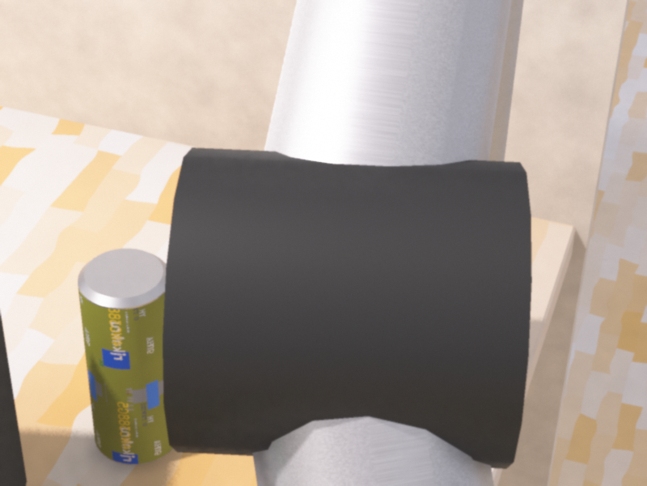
The spot at pixel (92, 343) or the spot at pixel (566, 103): which one is farther away from the camera?
1. the spot at pixel (92, 343)
2. the spot at pixel (566, 103)
2
I'd like to know the distance between the spot at pixel (227, 274) and the can seen at (125, 353).
1. 49.7 centimetres
2. 23.7 centimetres
3. 104.1 centimetres
1
How far is the spot at pixel (523, 438) away from the spot at pixel (566, 103)?
1. 11.4 centimetres
2. 57.8 centimetres
3. 33.6 centimetres
4. 19.5 centimetres
3
By what amount is the can seen at (125, 353) deeper than the spot at pixel (312, 24)?
1. 43.4 centimetres
2. 26.1 centimetres
3. 72.1 centimetres
1
The spot at pixel (523, 438): less than 50 centimetres from camera?
1. Yes
2. No
2
What's the distance to the spot at pixel (120, 398) from the camera position?
1. 59.1 centimetres
2. 85.7 centimetres
3. 180.5 centimetres
4. 124.4 centimetres
2
Does the spot at pixel (128, 386) sit beyond the 53 centimetres mark from the camera?
1. Yes
2. No
1
Depth of the spot at pixel (227, 274) from the viewer?
1. 59.3 centimetres
2. 35.0 centimetres
3. 20.6 centimetres
2
